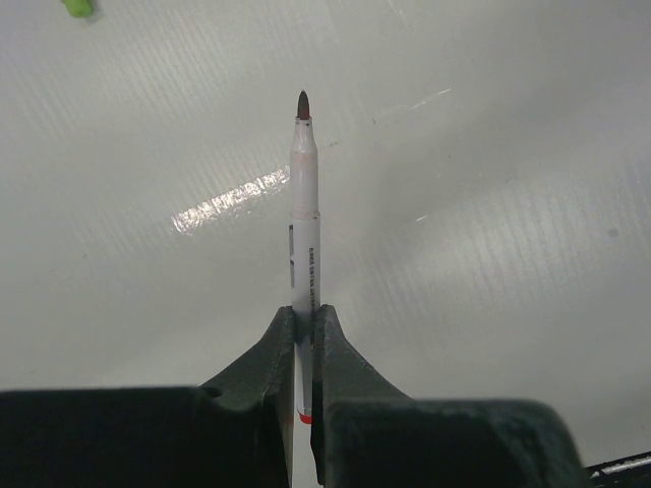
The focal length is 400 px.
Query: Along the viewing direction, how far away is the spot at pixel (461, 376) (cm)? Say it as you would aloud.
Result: twenty-one centimetres
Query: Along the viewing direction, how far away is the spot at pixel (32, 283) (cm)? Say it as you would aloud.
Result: twenty-one centimetres
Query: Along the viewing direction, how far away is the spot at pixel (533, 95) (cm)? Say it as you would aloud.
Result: seventeen centimetres
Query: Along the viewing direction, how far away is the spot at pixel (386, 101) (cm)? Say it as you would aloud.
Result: seventeen centimetres
